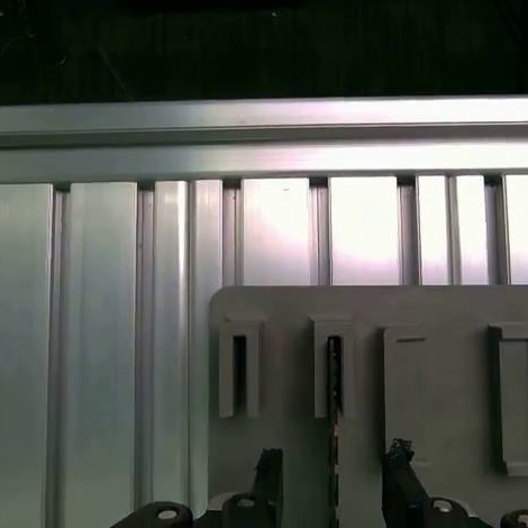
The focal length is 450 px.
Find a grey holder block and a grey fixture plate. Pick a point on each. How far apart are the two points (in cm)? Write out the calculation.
Grey holder block: pixel (520, 418), depth ≈ 17.9 cm
Grey fixture plate: pixel (473, 373), depth ≈ 18.8 cm
Difference in the image plane ≈ 2.2 cm
Depth difference = 18.8 − 17.9 = 0.9 cm
Total distance = √(difference in the image plane² + depth difference²) = √(2.2² + 0.9²) = 2.4 cm
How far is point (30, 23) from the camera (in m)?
1.036
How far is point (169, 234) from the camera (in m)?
0.201
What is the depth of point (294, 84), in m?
1.021
